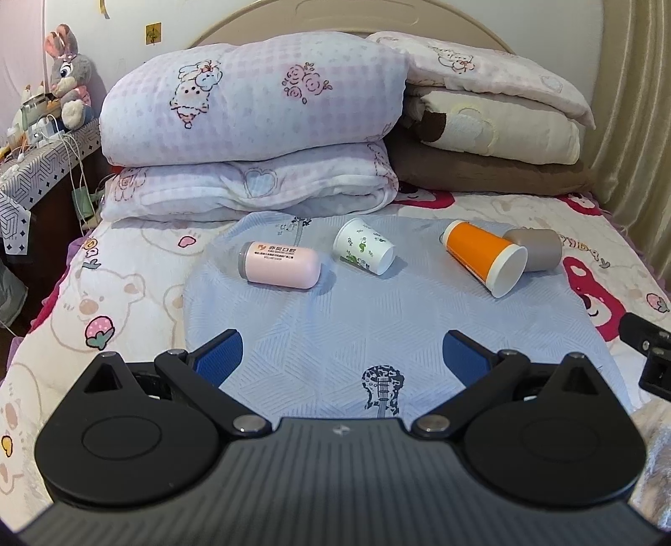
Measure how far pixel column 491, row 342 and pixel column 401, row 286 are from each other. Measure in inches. Around 6.5 inches
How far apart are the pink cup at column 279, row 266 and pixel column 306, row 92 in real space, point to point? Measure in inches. Around 12.0 inches
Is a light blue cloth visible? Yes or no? Yes
